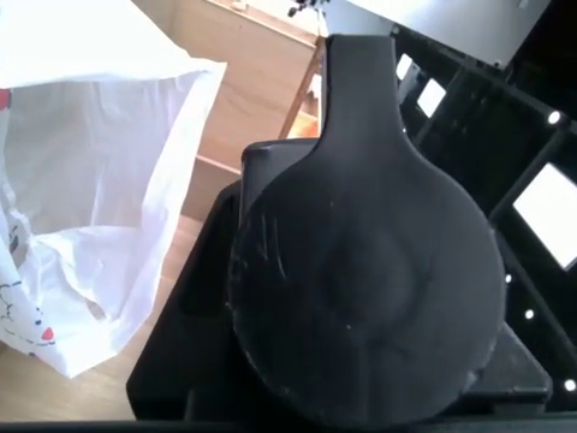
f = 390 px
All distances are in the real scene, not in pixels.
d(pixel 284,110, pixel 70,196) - 42 centimetres.
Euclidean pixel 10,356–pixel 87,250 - 20 centimetres.
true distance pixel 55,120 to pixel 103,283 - 18 centimetres.
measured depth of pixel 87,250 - 42 centimetres.
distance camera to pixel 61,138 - 42 centimetres.
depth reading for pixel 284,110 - 74 centimetres.
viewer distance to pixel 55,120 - 40 centimetres.
